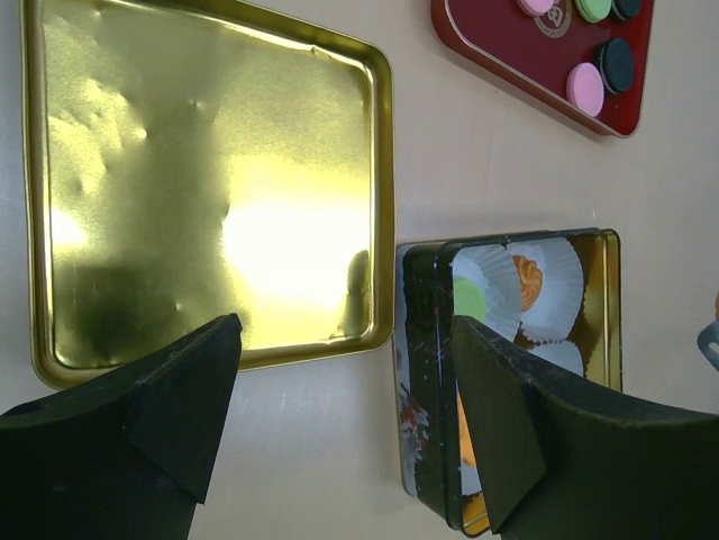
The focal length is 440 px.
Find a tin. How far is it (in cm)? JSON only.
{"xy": [208, 140], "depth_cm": 21.3}
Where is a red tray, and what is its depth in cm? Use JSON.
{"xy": [533, 53], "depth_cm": 33.1}
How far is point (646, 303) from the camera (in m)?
0.449
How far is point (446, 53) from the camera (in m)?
0.290
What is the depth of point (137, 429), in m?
0.082
